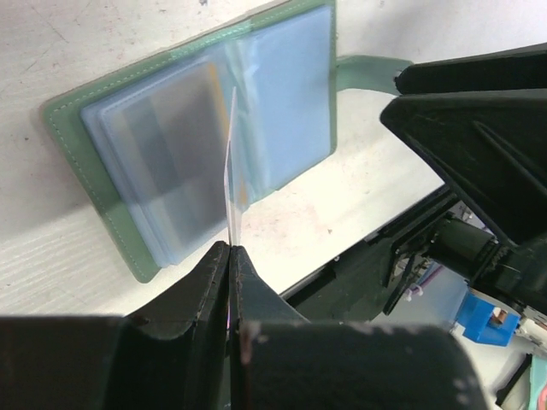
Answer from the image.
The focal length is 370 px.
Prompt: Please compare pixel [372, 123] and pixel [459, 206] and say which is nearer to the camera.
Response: pixel [372, 123]

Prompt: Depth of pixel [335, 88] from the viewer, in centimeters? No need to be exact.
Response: 24 centimeters

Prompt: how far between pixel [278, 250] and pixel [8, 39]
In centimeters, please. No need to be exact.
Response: 21 centimeters

